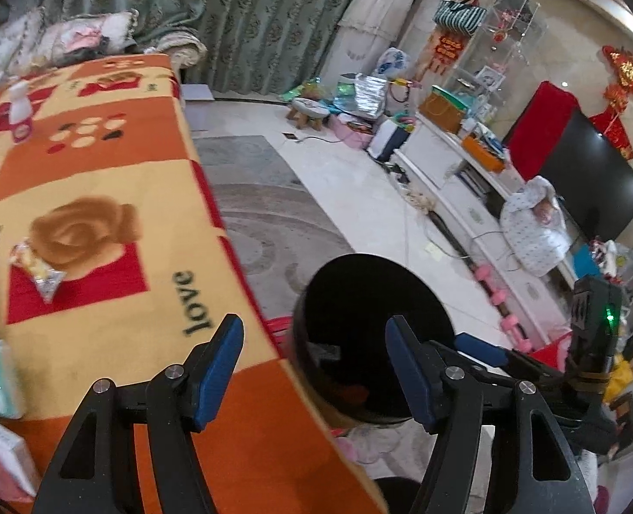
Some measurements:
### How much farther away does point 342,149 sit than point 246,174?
550 mm

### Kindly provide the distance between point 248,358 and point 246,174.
1079 mm

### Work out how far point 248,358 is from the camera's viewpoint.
188 mm

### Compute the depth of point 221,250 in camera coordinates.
241 mm

